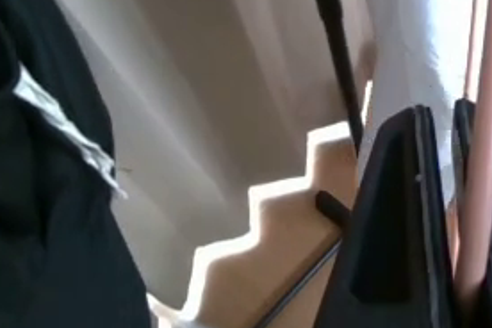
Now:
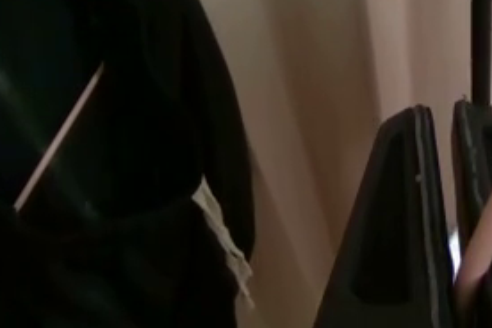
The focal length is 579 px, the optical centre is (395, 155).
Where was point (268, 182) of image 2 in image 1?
[116, 73]
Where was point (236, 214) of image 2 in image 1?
[80, 106]
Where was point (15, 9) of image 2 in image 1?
out of view
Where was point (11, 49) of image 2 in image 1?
out of view
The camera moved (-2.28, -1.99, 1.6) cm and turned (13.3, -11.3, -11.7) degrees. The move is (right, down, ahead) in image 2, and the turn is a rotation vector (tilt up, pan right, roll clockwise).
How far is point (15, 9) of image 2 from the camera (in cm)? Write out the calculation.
Match in image 1: out of view, so can't triangulate
Depth by eye: about 35.4 cm
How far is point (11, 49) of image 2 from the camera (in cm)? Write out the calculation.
Match in image 1: out of view, so can't triangulate
Depth by eye: about 35.3 cm
